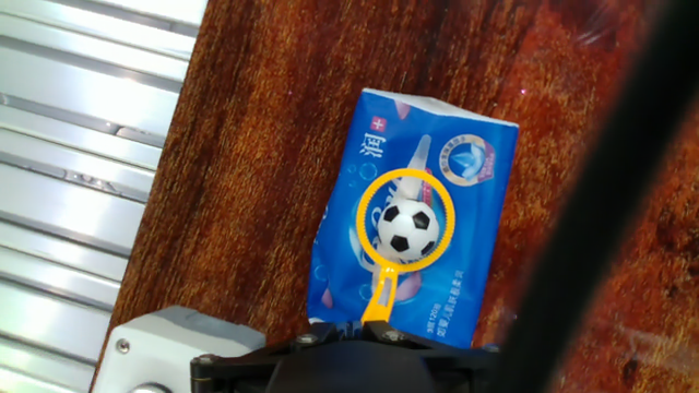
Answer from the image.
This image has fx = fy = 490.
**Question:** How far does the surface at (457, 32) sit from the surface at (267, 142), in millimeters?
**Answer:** about 148 millimetres

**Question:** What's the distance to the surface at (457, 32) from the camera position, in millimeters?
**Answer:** about 333 millimetres

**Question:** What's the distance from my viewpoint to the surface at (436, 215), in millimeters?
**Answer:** about 286 millimetres

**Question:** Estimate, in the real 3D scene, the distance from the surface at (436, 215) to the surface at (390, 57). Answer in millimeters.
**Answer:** about 119 millimetres

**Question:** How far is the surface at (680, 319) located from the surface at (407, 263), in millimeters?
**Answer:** about 186 millimetres

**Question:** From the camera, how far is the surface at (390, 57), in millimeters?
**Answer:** about 334 millimetres

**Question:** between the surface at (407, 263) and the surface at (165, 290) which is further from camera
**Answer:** the surface at (165, 290)

